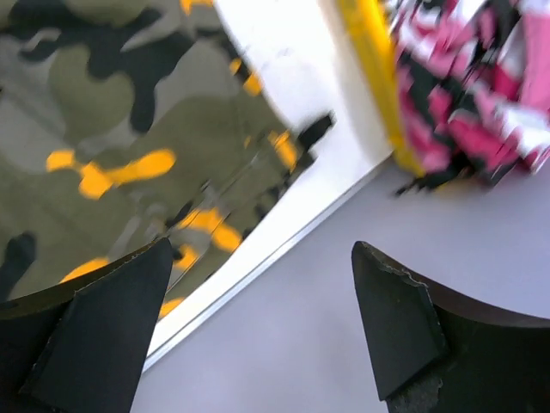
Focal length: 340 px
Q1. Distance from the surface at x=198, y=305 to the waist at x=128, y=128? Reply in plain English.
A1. The distance is about 7.9 inches.

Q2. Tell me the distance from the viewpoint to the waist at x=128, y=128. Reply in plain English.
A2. About 9.7 inches.

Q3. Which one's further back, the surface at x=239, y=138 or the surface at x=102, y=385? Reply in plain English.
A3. I'd go with the surface at x=239, y=138.

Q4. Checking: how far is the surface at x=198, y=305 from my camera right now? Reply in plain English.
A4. It's 14.3 inches away.

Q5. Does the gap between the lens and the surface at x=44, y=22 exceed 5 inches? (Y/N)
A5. Y

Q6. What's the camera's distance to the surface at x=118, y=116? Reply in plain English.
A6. It's 9.5 inches away.

